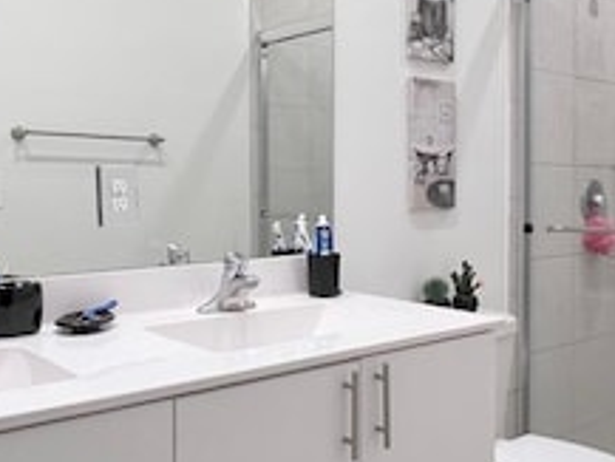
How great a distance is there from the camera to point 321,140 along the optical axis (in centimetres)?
193

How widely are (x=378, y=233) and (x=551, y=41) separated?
3.31ft

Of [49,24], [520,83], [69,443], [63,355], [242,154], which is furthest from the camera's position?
[520,83]

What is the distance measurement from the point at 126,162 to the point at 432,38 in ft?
3.29

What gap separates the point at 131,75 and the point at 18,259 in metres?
0.48

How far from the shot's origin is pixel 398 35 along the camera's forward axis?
206cm

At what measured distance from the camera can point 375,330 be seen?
149 centimetres

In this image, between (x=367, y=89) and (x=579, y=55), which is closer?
(x=367, y=89)

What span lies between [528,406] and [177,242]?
1419mm

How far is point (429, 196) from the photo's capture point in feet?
7.09

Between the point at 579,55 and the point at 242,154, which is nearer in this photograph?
the point at 242,154

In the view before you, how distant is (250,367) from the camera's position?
3.91ft

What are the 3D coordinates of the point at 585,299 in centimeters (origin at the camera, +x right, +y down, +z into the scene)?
(98, 23, 263)

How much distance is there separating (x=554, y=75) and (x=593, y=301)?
814mm

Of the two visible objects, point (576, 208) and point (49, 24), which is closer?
point (49, 24)

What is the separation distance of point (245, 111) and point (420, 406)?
0.82 metres

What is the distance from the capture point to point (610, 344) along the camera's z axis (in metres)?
2.71

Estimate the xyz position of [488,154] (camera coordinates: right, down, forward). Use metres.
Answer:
(0.58, -0.25, 2.36)

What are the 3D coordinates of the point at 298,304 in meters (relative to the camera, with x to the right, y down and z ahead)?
(-0.02, 0.17, 1.76)

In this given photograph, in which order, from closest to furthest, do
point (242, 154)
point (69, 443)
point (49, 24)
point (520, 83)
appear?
point (69, 443) → point (49, 24) → point (242, 154) → point (520, 83)

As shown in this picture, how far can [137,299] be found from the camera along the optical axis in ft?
5.40

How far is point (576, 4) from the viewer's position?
2514 millimetres

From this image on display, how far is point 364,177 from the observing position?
2015 mm
